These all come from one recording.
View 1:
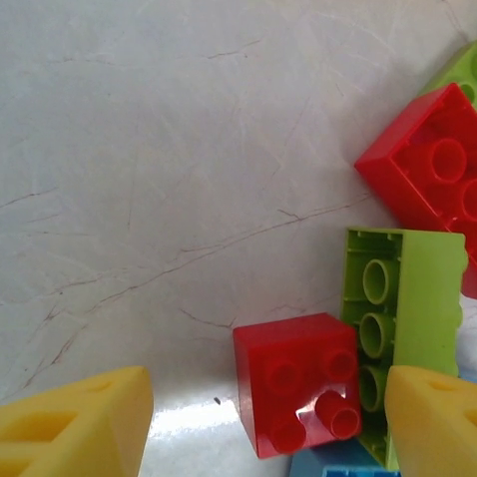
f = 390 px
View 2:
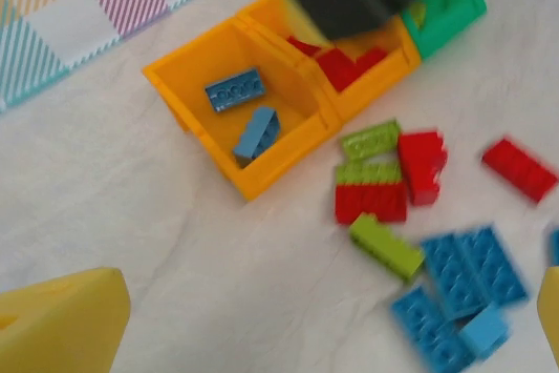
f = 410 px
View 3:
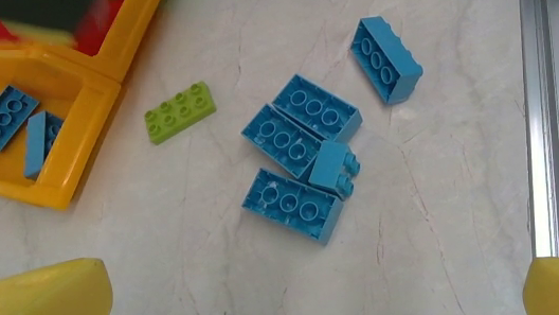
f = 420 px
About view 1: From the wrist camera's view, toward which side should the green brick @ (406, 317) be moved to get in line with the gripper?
left
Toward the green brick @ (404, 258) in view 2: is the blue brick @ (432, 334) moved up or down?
up
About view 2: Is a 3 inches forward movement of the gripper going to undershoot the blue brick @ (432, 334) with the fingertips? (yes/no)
yes
